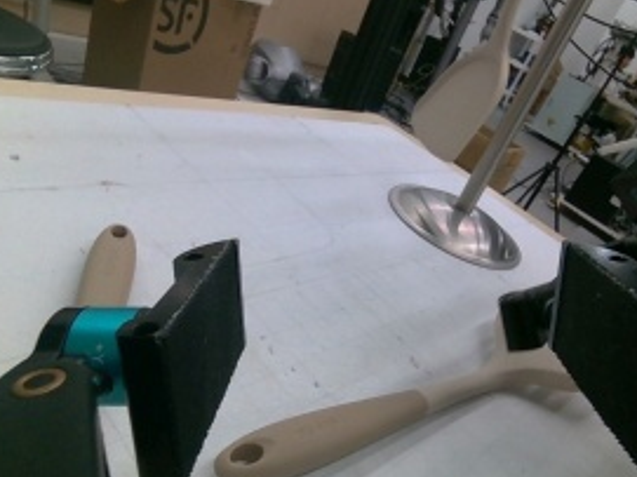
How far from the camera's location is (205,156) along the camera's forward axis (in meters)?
0.43

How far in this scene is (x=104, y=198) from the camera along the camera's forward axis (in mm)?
331

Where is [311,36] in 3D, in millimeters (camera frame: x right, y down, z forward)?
(-38, -1270, 3233)

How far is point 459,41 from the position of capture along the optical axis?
3403 millimetres

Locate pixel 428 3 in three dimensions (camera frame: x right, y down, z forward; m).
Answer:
(0.754, -1.594, 3.437)

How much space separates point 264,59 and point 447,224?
2.19 metres

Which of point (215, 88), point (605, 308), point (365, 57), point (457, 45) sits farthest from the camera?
point (457, 45)

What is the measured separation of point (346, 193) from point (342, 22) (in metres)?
3.16

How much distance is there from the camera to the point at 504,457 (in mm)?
262

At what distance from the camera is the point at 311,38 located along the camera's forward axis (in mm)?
3241

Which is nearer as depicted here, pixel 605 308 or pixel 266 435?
pixel 605 308

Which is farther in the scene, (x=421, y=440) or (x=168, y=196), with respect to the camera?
(x=168, y=196)

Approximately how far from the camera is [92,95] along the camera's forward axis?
45.9cm

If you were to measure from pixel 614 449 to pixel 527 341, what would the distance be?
0.16 m

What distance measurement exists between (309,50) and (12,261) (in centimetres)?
327.0

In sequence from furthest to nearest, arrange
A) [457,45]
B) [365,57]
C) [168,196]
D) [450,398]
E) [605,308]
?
[457,45] > [365,57] > [168,196] > [450,398] > [605,308]

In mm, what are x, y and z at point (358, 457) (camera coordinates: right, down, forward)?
(19, 100, 229)

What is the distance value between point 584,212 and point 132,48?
8.016ft

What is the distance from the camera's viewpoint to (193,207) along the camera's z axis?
0.36 m

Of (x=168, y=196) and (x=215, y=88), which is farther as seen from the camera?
(x=215, y=88)

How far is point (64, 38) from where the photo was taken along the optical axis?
2223 mm

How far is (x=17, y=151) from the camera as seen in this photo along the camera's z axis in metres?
0.34

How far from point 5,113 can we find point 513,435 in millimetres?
399
